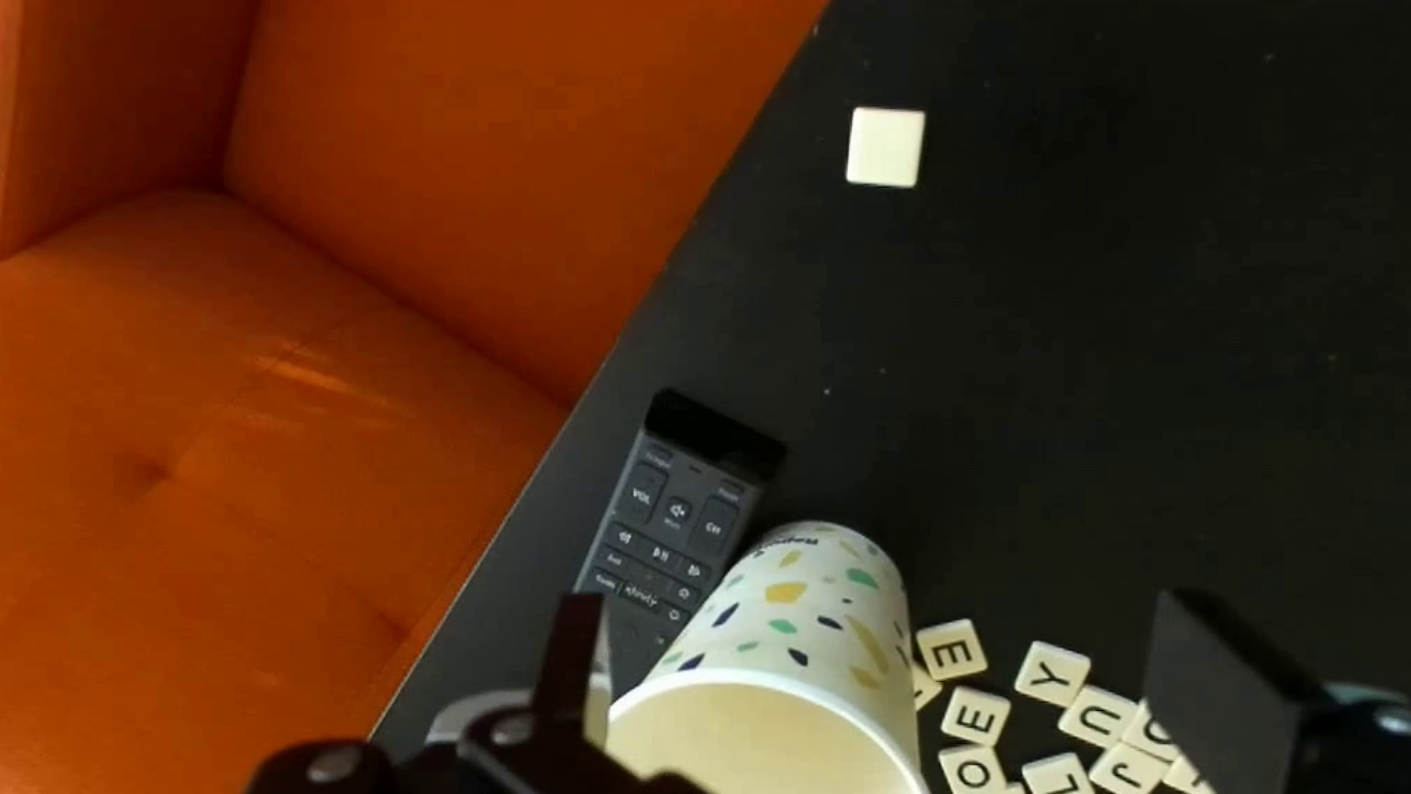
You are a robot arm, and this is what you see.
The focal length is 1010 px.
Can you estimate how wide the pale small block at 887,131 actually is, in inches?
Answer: 0.8 inches.
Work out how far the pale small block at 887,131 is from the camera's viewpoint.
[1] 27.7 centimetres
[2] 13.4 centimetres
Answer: [1] 27.7 centimetres
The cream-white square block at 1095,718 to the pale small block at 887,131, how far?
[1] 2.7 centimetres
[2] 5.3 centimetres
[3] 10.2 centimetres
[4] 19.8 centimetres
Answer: [4] 19.8 centimetres
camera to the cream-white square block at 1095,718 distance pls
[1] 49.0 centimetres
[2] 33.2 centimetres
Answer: [2] 33.2 centimetres
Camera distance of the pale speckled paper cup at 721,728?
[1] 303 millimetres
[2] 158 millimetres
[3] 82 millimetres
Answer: [1] 303 millimetres
